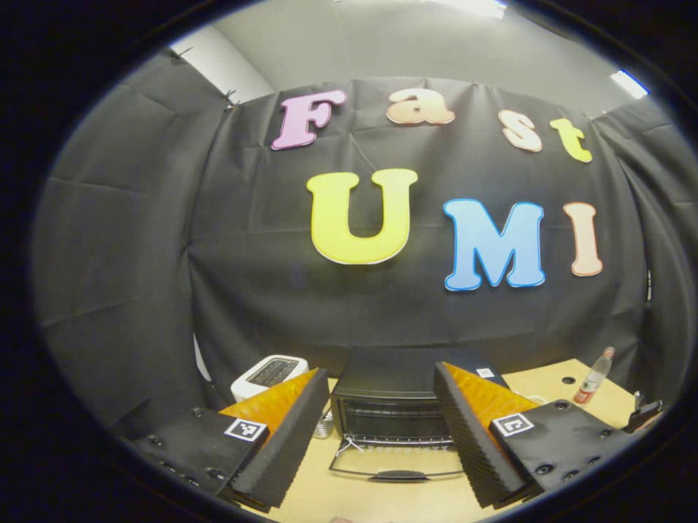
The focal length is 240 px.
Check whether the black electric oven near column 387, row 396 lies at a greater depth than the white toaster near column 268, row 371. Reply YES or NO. NO
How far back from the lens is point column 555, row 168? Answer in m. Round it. I'd say 0.54 m.
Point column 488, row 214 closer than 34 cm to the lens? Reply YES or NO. NO
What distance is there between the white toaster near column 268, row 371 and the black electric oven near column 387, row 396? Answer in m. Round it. My estimate is 0.31 m.
